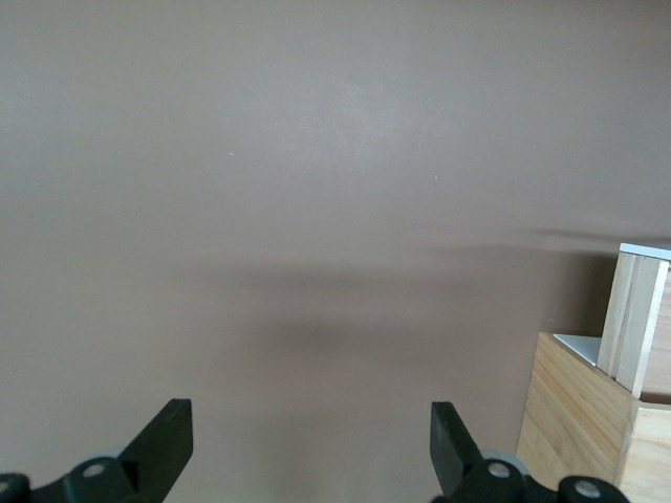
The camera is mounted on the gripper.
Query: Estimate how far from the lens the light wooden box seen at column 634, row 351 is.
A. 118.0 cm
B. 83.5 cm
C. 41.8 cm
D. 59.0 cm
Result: C.
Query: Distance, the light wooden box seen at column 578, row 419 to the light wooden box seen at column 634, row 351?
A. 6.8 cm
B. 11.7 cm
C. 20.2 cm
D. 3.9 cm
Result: B.
